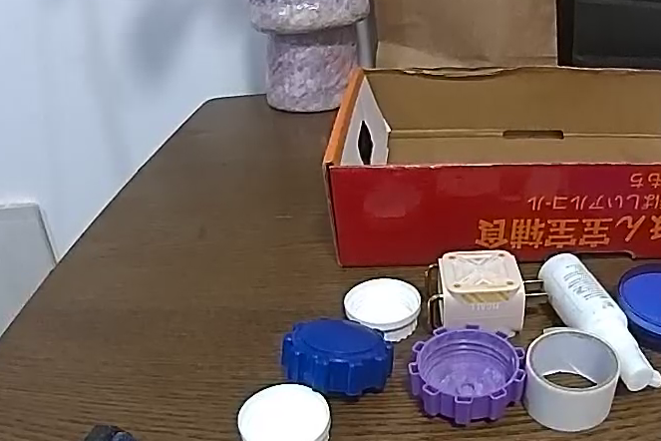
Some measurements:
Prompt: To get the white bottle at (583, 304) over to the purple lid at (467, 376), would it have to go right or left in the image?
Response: left

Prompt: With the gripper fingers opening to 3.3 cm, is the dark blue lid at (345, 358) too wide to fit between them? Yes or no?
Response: Yes

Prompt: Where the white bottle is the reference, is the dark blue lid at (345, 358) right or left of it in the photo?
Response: left

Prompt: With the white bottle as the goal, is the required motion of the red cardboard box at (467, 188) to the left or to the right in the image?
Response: right

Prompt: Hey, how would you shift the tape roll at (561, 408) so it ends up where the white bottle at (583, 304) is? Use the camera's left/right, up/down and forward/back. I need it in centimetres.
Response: right 2.3, up 4.2, forward 4.7

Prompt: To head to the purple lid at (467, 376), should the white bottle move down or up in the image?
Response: down

